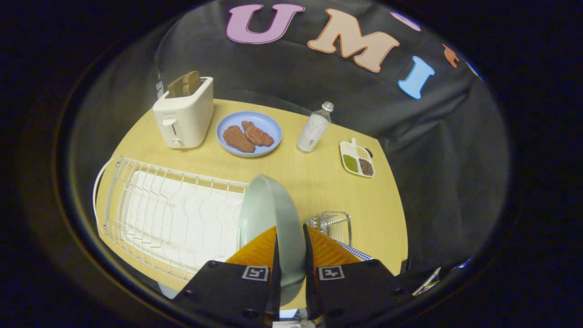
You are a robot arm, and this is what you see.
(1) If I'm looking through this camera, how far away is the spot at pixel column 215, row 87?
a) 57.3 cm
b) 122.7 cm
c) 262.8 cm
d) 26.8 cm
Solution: a)
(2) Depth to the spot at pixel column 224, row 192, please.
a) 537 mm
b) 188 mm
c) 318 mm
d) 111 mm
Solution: c)
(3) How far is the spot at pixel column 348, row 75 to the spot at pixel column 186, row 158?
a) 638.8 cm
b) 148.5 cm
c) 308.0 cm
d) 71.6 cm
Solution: d)
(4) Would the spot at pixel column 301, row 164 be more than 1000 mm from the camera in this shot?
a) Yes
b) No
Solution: b)
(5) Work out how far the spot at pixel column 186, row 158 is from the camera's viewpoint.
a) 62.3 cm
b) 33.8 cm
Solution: b)
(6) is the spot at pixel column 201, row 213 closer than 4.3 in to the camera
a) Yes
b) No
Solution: b)
